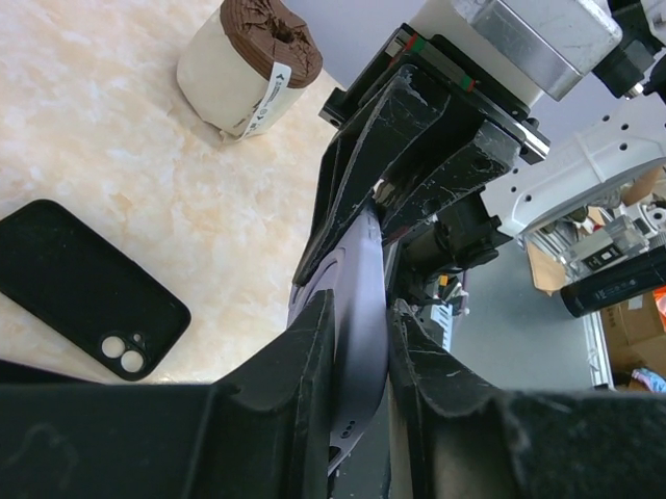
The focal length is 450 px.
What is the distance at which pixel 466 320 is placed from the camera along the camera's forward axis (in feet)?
2.139

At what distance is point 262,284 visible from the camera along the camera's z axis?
46.3 centimetres

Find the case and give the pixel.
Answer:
(357, 270)

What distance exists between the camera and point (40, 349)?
0.321 meters

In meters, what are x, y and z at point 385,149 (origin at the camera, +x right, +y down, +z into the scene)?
(0.022, -0.042, 0.187)

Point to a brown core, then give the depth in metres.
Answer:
(252, 58), 0.442 metres

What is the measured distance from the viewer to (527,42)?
118mm

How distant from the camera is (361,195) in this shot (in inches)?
8.00

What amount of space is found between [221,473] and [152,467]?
1.5 cm

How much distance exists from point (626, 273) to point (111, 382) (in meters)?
0.845

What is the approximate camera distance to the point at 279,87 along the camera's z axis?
0.462 metres

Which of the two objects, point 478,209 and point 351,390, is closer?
point 351,390

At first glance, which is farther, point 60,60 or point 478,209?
point 478,209

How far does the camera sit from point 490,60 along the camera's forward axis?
0.167m

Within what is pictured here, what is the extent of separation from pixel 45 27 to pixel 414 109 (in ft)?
1.440

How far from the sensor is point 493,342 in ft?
2.196

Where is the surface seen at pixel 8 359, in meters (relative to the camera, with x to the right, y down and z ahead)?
(-0.215, 0.073, 0.308)

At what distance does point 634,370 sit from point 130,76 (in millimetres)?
3067

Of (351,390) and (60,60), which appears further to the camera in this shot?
(60,60)
